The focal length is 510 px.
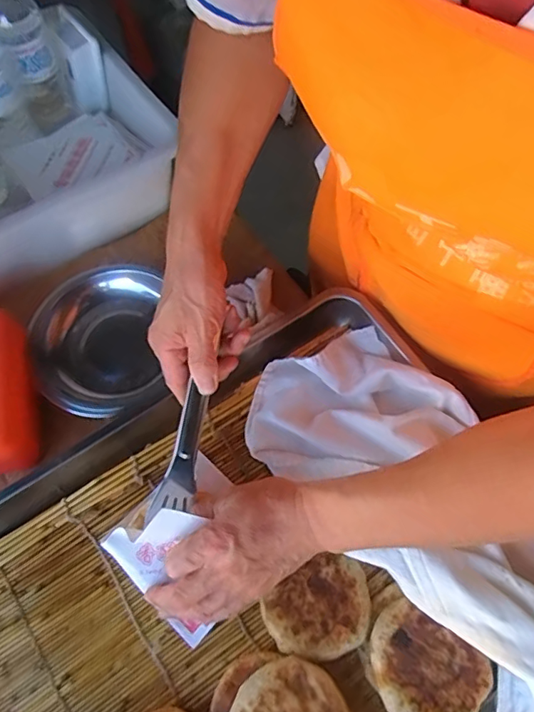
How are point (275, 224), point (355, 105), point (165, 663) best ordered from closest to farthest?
point (355, 105), point (165, 663), point (275, 224)

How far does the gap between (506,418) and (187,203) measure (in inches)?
11.69

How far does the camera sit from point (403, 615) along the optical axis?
422mm

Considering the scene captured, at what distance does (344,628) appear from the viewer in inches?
17.10

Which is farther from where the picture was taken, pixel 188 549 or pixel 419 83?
pixel 188 549

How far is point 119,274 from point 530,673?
50.5 cm

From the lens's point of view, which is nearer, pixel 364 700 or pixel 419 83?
pixel 419 83

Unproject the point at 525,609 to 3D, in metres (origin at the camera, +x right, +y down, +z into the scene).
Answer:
(0.197, 0.193, 0.380)

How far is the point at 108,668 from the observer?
1.458 feet

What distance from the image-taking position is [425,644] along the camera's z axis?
412mm

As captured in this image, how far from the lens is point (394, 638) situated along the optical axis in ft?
1.364

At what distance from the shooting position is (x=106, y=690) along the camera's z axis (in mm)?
438

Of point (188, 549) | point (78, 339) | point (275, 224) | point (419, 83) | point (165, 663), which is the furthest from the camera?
point (275, 224)

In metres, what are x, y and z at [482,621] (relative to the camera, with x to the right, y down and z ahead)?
(0.165, 0.203, 0.382)

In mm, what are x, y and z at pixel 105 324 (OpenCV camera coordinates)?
(-179, -35, 573)

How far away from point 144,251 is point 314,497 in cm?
39.5

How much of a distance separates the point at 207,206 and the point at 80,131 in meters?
0.307

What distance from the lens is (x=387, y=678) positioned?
0.406m

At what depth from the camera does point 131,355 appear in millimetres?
568

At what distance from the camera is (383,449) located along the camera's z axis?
1.578ft

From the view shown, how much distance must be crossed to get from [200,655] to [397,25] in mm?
480

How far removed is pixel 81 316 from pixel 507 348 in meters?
0.435

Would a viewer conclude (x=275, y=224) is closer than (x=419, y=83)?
No
